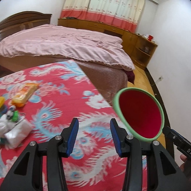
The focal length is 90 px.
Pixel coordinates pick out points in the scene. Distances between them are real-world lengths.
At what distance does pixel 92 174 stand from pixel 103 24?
3101 millimetres

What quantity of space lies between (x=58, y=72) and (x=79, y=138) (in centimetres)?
24.9

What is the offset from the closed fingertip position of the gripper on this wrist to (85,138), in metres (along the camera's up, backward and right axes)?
(-0.054, -0.048, -0.021)

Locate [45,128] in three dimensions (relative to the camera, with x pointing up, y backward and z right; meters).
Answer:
(-0.072, -0.169, -0.110)

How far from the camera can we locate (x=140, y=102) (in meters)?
0.401

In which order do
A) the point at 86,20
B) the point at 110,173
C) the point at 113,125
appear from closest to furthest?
the point at 113,125 < the point at 110,173 < the point at 86,20

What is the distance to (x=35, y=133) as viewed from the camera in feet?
0.502

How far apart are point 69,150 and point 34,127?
151 millimetres

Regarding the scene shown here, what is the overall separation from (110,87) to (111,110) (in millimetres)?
467

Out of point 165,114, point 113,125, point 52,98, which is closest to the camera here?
point 113,125

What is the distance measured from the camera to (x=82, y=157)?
0.146 metres

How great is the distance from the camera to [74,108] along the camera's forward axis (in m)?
0.226

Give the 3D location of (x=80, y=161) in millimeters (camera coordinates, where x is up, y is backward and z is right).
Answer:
(-128, -140, -29)

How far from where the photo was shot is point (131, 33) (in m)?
2.024

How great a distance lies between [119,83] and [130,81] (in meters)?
0.143

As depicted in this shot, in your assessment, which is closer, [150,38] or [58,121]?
[58,121]

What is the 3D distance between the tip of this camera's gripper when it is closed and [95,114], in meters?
0.097

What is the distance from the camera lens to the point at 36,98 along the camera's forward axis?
0.216 metres

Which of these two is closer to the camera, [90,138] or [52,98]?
[90,138]

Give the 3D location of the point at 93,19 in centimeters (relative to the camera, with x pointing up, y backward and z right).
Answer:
(252.2, -222.2, -5.1)

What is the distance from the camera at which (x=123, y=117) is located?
0.817 feet

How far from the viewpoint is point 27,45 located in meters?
0.653

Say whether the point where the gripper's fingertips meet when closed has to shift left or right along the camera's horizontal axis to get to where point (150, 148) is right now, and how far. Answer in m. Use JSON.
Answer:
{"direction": "right", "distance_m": 0.053}

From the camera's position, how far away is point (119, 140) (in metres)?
0.076

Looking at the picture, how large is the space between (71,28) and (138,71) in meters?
1.921

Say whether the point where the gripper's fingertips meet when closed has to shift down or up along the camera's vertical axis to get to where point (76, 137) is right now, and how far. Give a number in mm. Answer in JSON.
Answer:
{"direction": "down", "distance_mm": 52}

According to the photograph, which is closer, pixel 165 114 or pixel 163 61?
pixel 165 114
